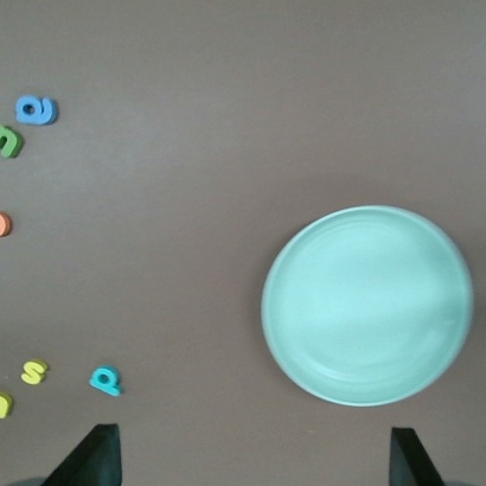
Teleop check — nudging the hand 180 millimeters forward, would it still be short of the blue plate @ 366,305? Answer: Yes
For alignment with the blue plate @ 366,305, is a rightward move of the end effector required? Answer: Yes
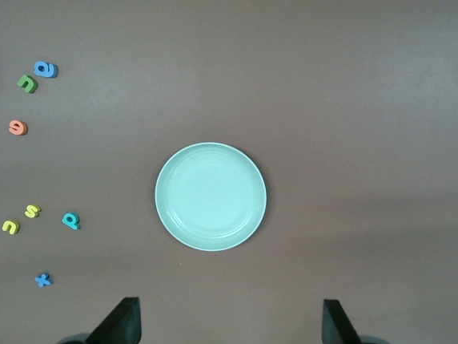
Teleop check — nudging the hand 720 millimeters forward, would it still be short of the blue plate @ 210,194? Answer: No
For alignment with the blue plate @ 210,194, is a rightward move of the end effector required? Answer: No
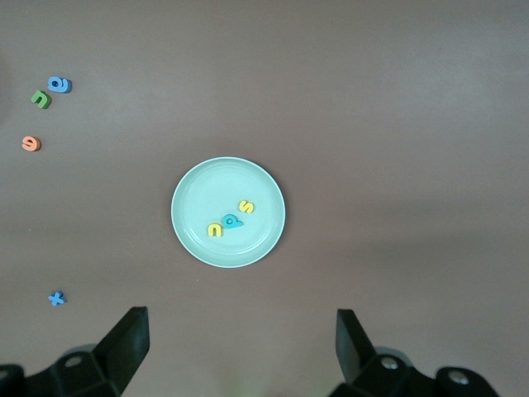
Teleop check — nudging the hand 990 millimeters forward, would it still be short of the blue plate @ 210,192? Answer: No
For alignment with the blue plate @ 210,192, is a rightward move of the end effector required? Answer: No
